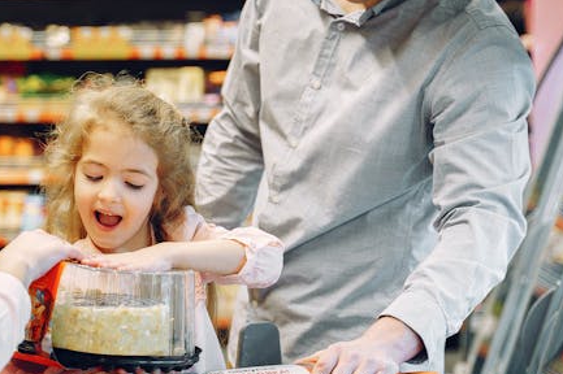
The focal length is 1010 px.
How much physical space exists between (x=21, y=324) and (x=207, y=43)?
15.9 feet

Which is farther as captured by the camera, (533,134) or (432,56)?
(533,134)

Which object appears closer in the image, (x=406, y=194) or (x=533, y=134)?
(x=406, y=194)

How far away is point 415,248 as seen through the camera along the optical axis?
2225 millimetres

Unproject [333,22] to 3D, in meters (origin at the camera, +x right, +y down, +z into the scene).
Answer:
(0.11, -0.37, 2.26)

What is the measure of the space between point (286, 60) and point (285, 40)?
0.16 feet

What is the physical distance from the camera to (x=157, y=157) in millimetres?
2040

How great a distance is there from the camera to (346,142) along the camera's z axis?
217 centimetres

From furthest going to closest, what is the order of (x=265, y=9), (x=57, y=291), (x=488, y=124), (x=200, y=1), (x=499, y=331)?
1. (x=200, y=1)
2. (x=499, y=331)
3. (x=265, y=9)
4. (x=488, y=124)
5. (x=57, y=291)

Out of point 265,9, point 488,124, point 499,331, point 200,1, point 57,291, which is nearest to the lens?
point 57,291

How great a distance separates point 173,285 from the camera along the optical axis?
1.63 metres

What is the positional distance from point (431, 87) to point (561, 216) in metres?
2.02

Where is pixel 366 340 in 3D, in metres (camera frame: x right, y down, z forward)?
(0.14, 0.26, 1.68)

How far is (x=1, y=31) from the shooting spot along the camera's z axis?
618 cm

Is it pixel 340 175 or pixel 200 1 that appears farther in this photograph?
pixel 200 1

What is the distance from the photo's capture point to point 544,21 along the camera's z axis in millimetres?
5996

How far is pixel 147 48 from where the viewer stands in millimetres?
6128

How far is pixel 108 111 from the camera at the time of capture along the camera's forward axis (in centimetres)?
202

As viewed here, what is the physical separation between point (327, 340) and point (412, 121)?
516mm

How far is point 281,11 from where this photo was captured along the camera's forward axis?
2.35 meters

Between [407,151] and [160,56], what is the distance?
4.15 metres

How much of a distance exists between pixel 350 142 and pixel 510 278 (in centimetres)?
361

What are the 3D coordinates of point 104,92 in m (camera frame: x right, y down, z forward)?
(-0.37, -0.20, 2.07)
